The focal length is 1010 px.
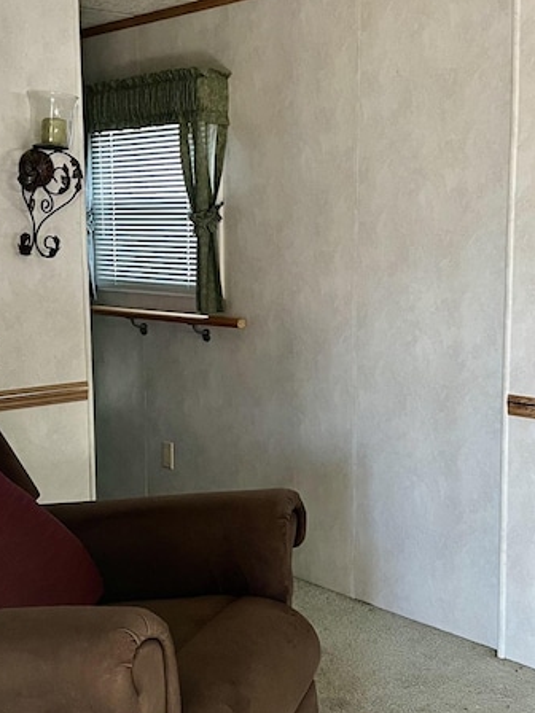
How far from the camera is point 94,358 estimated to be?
196 inches

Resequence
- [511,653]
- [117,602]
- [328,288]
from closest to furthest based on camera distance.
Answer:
[117,602], [511,653], [328,288]

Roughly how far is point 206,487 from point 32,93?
1.88 metres

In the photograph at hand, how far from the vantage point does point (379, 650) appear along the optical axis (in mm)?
3311

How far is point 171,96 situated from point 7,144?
3.56ft

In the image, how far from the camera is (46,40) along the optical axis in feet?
11.0

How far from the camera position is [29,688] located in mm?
1646

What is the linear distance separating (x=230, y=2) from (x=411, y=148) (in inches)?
44.4

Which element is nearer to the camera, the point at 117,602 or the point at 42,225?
the point at 117,602

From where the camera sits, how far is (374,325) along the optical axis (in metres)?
3.63

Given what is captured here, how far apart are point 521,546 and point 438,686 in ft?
1.65

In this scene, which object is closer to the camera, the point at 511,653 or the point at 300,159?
the point at 511,653

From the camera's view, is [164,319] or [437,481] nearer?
[437,481]

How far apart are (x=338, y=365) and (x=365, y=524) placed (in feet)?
1.97

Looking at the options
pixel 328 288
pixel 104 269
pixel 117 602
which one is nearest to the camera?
pixel 117 602

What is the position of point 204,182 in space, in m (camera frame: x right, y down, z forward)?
(-0.25, -0.71, 4.14)

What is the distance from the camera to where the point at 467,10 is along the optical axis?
3222 millimetres

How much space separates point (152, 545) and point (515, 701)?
1261 mm

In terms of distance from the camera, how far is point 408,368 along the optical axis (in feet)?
11.6

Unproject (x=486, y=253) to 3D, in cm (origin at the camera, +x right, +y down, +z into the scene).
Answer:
(71, -33, 324)

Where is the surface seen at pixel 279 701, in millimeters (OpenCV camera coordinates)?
(24, 685, 2003)

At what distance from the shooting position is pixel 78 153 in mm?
3436

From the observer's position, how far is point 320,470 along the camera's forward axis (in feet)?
12.7
